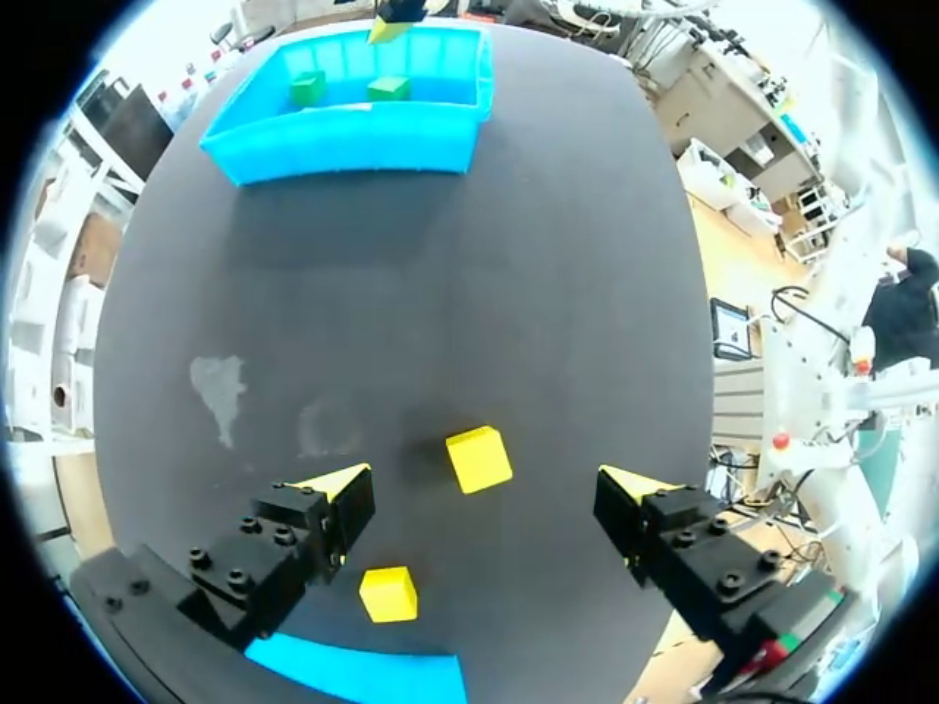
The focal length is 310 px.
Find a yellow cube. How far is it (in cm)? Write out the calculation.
Pixel: (477, 451)
Edges: (453, 467), (505, 450)
Span in pixels = √((505 - 453)² + (467 - 450)²) = 55 px
True span ≈ 3.0 cm
Depth = focal length × true span / span in pixels = 310 × 3.0 / 55 = 16.9 cm
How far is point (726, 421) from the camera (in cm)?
44.8
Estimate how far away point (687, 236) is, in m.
0.258
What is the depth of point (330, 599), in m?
0.160
